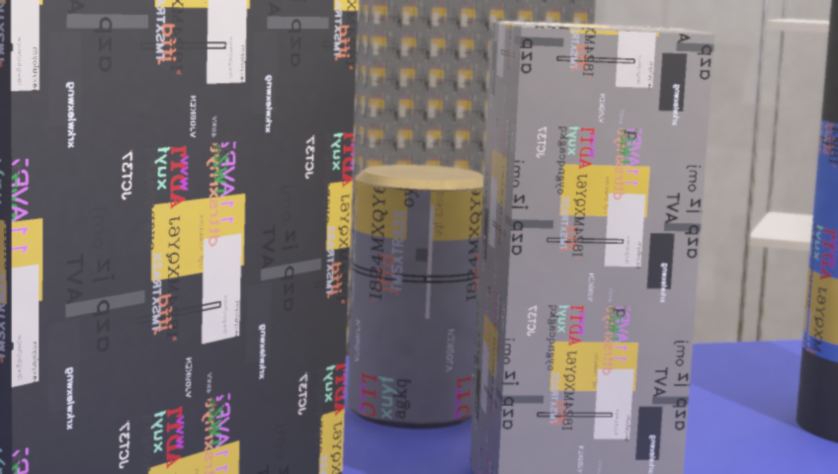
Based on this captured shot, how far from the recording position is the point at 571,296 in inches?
24.07

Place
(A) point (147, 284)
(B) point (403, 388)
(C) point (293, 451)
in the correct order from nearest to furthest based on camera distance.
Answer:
(A) point (147, 284), (C) point (293, 451), (B) point (403, 388)

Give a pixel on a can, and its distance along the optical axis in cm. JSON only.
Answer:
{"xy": [414, 295], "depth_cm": 73.1}

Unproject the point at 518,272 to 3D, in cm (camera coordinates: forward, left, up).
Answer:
(60.7, -3.9, -1.4)

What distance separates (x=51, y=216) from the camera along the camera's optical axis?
505 mm

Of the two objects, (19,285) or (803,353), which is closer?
(19,285)

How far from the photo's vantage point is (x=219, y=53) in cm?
55.8

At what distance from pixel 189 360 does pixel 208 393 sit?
1.8cm

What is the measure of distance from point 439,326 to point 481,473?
0.319 feet

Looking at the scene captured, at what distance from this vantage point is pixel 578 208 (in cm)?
60.6

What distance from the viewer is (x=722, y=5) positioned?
3.73 m

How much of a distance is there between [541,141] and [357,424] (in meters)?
0.21

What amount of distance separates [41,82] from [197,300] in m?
0.11

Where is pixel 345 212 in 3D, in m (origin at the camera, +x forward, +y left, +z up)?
(0.628, 0.030, 0.010)

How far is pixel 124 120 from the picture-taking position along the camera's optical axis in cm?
52.5

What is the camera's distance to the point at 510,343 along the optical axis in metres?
0.61

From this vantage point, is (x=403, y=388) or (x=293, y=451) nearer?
(x=293, y=451)

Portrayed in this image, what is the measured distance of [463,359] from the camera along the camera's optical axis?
29.36 inches
